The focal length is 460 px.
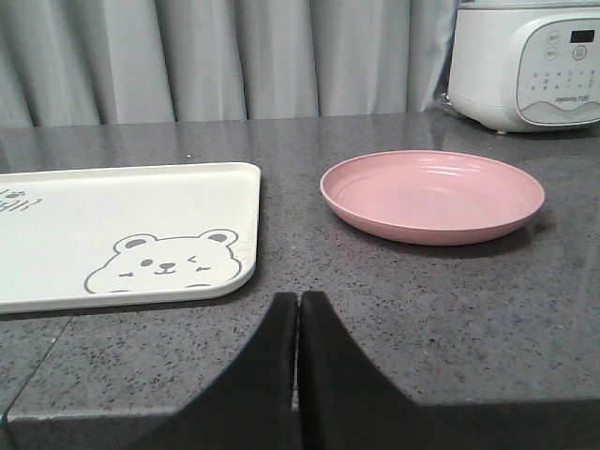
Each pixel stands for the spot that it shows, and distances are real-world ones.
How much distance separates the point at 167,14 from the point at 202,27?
57mm

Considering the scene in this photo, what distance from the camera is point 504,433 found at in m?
0.25

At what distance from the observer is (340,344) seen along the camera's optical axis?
90 millimetres

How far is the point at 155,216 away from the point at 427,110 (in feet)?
1.81

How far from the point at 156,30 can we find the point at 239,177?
0.37 metres

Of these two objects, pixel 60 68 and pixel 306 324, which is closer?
pixel 306 324

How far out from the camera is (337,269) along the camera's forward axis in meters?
0.35

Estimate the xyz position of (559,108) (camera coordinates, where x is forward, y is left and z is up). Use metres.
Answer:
(0.612, -0.338, 0.132)

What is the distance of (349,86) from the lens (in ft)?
2.67

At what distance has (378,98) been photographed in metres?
0.81

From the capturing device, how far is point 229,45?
0.77 m

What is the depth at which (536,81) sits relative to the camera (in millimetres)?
597

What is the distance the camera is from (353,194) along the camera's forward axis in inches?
18.43

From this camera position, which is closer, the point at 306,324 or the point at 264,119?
the point at 306,324

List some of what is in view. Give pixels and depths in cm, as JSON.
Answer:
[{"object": "pink plate", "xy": [431, 196], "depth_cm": 46.2}, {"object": "tray", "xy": [123, 226], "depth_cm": 43.1}]

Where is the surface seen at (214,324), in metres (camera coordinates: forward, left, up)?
(0.301, 0.055, -0.074)

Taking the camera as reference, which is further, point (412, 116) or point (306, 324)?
point (412, 116)

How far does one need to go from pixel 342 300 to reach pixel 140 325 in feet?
0.44
